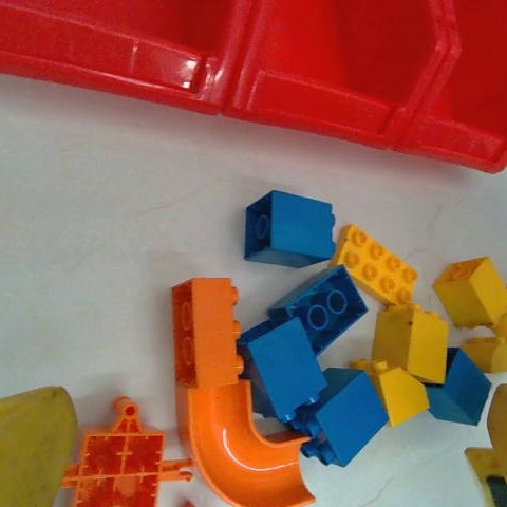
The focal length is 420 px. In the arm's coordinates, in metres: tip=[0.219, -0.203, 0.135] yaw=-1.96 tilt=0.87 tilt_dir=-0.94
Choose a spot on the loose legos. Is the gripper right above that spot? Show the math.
Loose legos: pixel (329, 305)
Where the gripper would land: (144, 386)
Offset right in the image ≈ 0.090 m
Offset up in the image ≈ 0.040 m
Image right, in the arm's axes = (cos(yaw), sin(yaw)) = (cos(-1.96), sin(-1.96)) = (-0.379, -0.925)
Image up, in the arm's axes = (-sin(yaw), cos(yaw)) = (0.925, -0.379)
Move = offset right * image right + offset up * image up = 0.090 * (-0.379, -0.925) + 0.040 * (0.925, -0.379) = (0.003, -0.098) m
New position = tip + move = (0.219, -0.203) + (0.003, -0.098) = (0.222, -0.301) m
Length of the move = sqrt(0.003^2 + (-0.098)^2) = 0.098 m
Lined up (within 0.02 m)? 0.098 >= 0.02, so no
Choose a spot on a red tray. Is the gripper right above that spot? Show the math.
Red tray: pixel (358, 99)
Where the gripper would land: (144, 386)
Offset right in the image ≈ 0.098 m
Offset up in the image ≈ 0.157 m
Image right, in the arm's axes = (cos(yaw), sin(yaw)) = (cos(-1.96), sin(-1.96)) = (-0.379, -0.925)
Image up, in the arm's axes = (-sin(yaw), cos(yaw)) = (0.925, -0.379)
Move = offset right * image right + offset up * image up = 0.098 * (-0.379, -0.925) + 0.157 * (0.925, -0.379) = (0.108, -0.150) m
New position = tip + move = (0.219, -0.203) + (0.108, -0.150) = (0.327, -0.353) m
Length of the move = sqrt(0.108^2 + (-0.150)^2) = 0.185 m
Lined up (within 0.02 m)? 0.185 >= 0.02, so no
